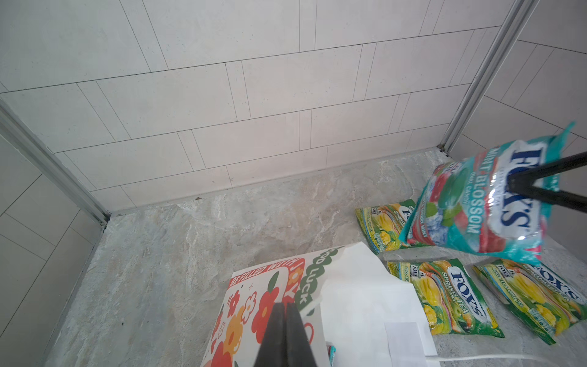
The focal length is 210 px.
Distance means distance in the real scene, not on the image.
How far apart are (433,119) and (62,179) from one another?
3.606ft

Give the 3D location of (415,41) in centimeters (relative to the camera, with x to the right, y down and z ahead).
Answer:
(33.3, -36.4, 51.8)

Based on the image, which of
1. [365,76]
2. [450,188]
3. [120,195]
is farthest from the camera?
[120,195]

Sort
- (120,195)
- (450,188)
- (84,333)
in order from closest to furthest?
1. (450,188)
2. (84,333)
3. (120,195)

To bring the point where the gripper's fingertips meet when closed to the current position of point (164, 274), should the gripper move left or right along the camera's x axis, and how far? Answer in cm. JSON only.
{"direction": "left", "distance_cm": 28.0}

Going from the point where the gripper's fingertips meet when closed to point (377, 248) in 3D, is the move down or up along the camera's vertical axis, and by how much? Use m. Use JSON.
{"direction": "down", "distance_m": 0.063}

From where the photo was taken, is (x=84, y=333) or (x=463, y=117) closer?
(x=84, y=333)

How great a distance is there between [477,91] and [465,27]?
0.195 meters

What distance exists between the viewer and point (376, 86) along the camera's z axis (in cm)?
57.4

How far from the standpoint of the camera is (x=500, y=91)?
1.926 ft

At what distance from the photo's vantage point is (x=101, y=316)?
42.5 cm

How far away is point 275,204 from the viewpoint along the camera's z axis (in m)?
0.601

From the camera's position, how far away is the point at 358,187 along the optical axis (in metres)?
0.629

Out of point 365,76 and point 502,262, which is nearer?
point 502,262

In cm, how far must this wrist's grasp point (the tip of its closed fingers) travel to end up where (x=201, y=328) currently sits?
39.4

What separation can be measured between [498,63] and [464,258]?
1.724 feet

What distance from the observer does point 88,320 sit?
0.420 metres

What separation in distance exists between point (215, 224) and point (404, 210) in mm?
510

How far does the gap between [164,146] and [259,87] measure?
293 mm

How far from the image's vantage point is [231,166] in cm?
64.0

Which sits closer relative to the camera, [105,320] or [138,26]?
[138,26]

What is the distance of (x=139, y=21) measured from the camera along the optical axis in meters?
0.386

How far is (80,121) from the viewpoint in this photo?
1.538 feet

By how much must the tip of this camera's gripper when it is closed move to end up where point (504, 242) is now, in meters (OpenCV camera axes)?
(0.208, -0.010, 0.097)

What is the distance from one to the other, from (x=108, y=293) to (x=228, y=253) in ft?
0.875

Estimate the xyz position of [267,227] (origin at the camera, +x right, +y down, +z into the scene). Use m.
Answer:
(-0.045, 0.080, 0.550)

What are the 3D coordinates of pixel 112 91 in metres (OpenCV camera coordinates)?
(-0.374, -0.213, 0.446)
